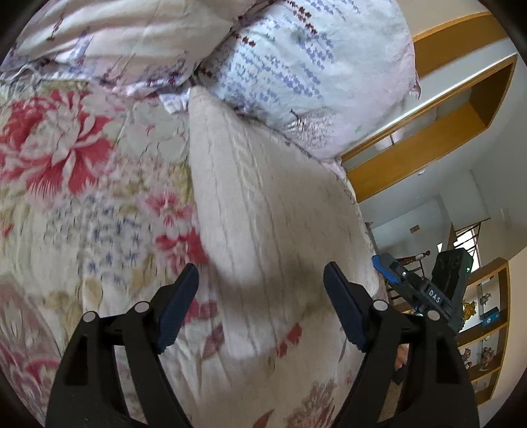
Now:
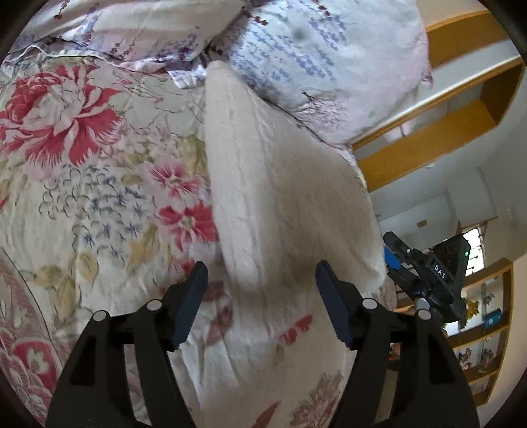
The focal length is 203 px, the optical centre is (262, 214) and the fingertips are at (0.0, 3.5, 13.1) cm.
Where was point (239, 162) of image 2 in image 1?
[222, 188]
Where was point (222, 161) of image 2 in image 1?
[206, 186]
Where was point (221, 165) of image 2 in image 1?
[205, 190]
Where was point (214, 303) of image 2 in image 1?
[209, 321]
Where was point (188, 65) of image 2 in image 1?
[178, 88]
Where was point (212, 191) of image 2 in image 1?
[199, 214]
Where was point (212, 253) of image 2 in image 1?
[205, 275]
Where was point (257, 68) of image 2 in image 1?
[245, 90]
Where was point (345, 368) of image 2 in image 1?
[337, 376]
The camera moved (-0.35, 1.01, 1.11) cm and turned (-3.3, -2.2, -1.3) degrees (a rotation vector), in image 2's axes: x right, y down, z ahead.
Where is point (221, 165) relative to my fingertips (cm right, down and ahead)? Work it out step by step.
In image 1: (205, 190)
Lens distortion: too large to triangulate
Depth: about 13.5 cm
Right of the camera: about -2.8 cm
Down from the camera: about -3.4 cm
From the fingertips = (right, down, depth) - fingertips = (-2.8, -3.4, 13.5) - (0.0, 3.5, 13.1) = (-2.8, -6.9, 0.4) cm
Between the fingers? no
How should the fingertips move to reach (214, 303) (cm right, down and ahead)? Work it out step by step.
In image 1: (209, 321)
Lens distortion: too large to triangulate
Depth: about 11.8 cm
Right of the camera: about -3.0 cm
Down from the camera: about 5.6 cm
From the fingertips = (right, down, depth) - fingertips = (-3.0, 5.6, 11.8) - (0.0, 3.5, 13.1) = (-3.0, 2.1, -1.3) cm
Between the fingers? maybe
